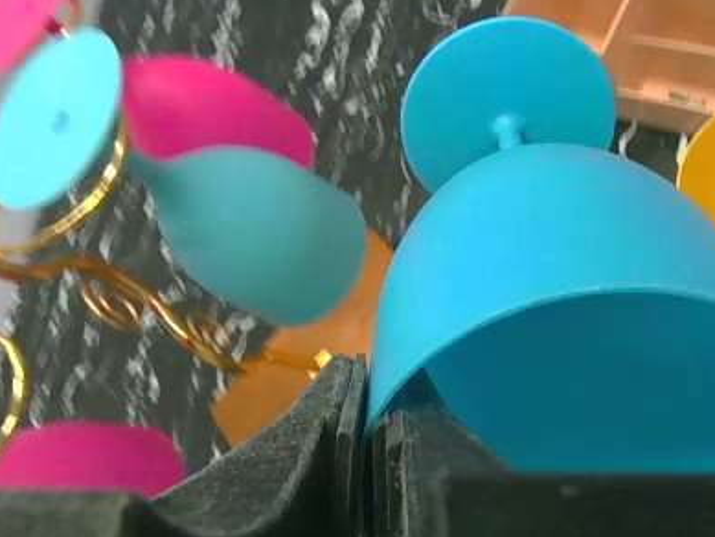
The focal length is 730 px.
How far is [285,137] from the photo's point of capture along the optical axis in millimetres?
426

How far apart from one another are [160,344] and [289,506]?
676 mm

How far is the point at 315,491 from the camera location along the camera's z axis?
0.085 m

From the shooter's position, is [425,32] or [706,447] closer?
[706,447]

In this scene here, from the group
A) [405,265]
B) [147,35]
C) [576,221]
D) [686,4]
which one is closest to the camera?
[576,221]

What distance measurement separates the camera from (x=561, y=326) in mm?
163

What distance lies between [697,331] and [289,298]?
0.786 ft

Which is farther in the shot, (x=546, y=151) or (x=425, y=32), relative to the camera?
(x=425, y=32)

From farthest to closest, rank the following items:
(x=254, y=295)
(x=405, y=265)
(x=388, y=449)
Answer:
(x=254, y=295) > (x=405, y=265) > (x=388, y=449)

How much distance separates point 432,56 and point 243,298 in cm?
16.5

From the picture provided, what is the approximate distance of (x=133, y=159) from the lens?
30.8cm

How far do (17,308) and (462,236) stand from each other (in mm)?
854

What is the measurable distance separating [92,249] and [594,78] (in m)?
0.697

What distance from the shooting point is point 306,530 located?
7.7cm

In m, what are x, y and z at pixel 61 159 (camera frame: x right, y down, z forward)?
(-0.107, -0.040, 0.271)

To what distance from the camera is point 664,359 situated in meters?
0.152

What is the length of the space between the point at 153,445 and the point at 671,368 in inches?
12.51

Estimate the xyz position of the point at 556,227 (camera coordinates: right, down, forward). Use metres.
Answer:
(0.033, -0.007, 0.119)

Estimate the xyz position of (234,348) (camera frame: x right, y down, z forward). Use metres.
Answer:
(-0.110, 0.072, 0.662)

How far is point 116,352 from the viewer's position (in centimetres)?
75.3

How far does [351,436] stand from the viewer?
11.0cm

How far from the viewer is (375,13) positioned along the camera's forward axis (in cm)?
69.4

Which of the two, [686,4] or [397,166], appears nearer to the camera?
[686,4]
